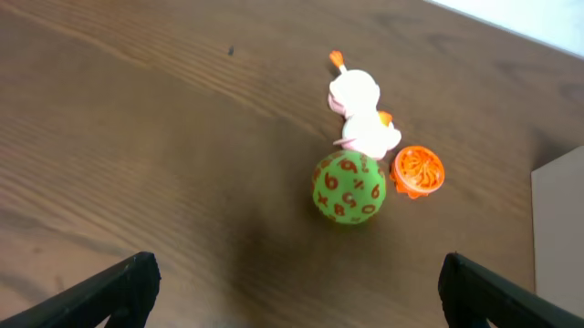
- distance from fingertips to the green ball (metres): 0.150
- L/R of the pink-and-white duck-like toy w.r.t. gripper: right
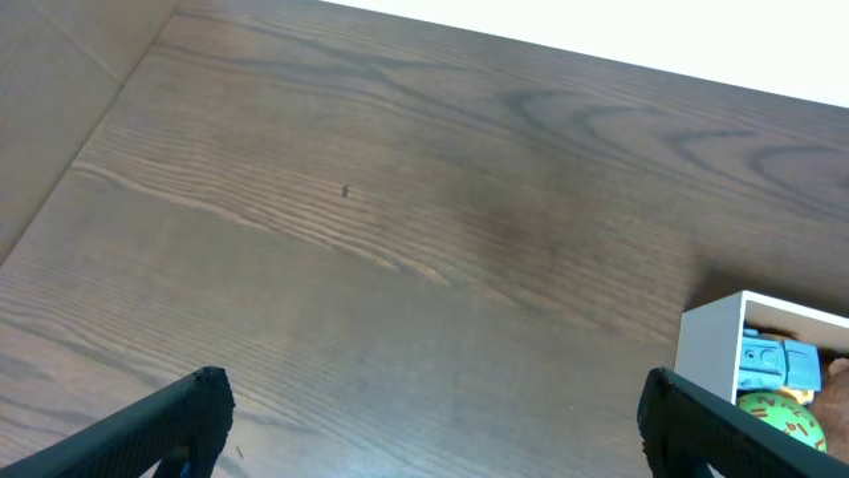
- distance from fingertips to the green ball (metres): 0.386
